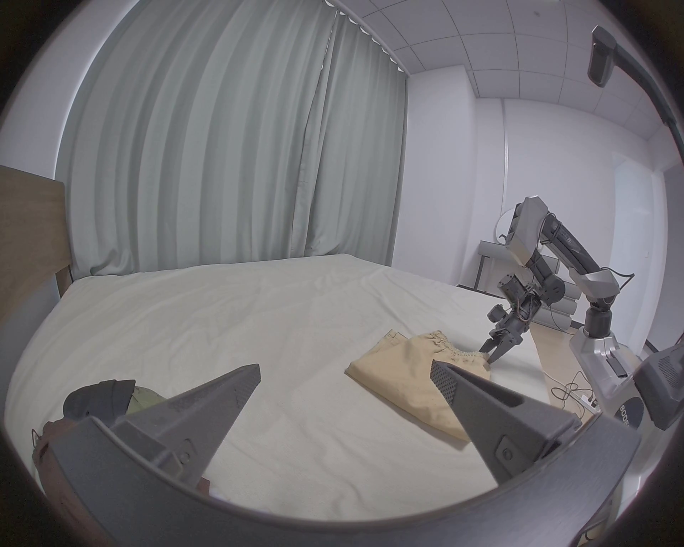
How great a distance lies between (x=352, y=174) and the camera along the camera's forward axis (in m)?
1.499

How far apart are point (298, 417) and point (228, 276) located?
2.517 feet

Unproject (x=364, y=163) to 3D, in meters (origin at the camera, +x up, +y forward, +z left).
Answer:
(1.037, 1.570, -0.210)

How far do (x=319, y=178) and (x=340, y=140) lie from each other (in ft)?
1.268

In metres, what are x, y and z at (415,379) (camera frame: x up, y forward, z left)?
(-0.198, 0.304, -0.139)

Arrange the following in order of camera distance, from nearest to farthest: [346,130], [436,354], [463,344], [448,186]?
1. [436,354]
2. [463,344]
3. [346,130]
4. [448,186]

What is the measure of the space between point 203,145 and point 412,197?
204.0 cm

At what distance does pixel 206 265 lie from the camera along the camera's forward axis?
3.091 ft

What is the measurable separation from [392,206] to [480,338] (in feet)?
6.069

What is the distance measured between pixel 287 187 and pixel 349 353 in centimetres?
118.8

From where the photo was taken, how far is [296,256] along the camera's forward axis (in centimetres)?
138.9

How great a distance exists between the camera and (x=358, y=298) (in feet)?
2.407

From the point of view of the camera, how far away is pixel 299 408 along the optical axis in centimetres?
25.2

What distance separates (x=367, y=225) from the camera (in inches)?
72.93

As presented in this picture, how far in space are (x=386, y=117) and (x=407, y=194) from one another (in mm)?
915

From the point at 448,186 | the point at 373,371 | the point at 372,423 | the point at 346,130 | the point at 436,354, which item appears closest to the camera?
the point at 372,423

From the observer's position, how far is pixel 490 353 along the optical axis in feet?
1.285

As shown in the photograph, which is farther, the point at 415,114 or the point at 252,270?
the point at 415,114

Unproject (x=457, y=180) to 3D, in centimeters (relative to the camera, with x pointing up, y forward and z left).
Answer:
(102.2, 167.7, -125.7)

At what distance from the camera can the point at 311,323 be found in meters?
0.509

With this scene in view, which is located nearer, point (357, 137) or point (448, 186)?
point (357, 137)

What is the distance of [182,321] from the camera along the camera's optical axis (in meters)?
0.393

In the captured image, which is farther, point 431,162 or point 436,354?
point 431,162
